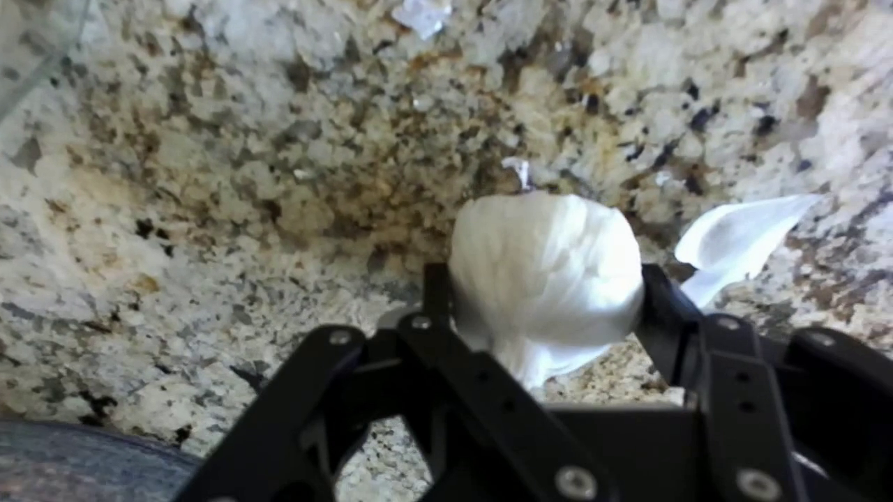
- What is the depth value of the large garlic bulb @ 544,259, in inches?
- approximately 5.3 in
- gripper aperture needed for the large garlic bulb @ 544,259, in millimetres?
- approximately 52 mm
